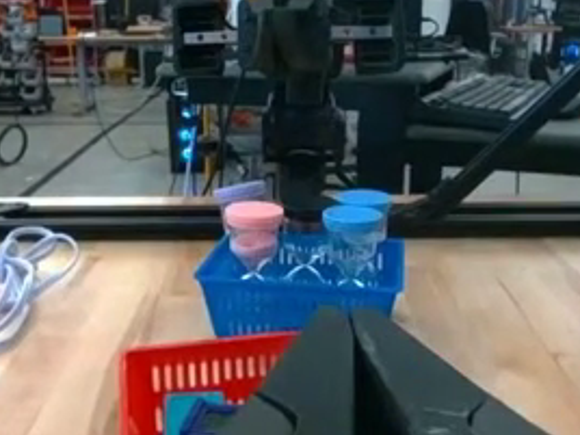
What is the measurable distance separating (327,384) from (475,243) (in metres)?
0.692

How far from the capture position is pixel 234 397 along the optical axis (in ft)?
1.371

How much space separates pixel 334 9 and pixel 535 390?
12.49 inches

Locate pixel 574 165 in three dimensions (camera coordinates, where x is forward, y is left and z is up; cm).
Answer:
(99.3, -40.4, 7.4)

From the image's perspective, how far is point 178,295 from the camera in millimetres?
613

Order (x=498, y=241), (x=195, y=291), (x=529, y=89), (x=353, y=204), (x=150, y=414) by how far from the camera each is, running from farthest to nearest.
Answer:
(x=529, y=89) → (x=498, y=241) → (x=195, y=291) → (x=353, y=204) → (x=150, y=414)

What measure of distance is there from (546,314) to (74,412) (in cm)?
37.5

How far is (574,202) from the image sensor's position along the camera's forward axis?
81.7 centimetres

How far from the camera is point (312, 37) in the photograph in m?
0.520

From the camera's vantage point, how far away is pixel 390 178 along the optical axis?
3.558 ft

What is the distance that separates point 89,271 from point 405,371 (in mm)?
623

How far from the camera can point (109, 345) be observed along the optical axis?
20.81 inches

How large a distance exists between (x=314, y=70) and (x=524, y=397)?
0.279m

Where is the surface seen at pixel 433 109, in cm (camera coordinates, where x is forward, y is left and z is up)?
(104.2, -21.4, 16.1)

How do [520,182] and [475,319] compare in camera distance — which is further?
[520,182]

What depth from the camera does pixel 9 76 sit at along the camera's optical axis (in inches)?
188.97

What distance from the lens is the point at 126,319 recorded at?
0.570 meters

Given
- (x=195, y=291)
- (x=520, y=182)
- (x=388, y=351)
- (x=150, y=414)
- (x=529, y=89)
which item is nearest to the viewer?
(x=388, y=351)

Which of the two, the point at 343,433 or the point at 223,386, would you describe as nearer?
the point at 343,433

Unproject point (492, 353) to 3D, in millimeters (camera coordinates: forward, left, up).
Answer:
(512, -148, -100)

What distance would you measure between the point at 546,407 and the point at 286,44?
0.306 m

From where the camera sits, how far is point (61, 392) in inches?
18.16

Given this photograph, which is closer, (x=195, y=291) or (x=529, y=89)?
(x=195, y=291)
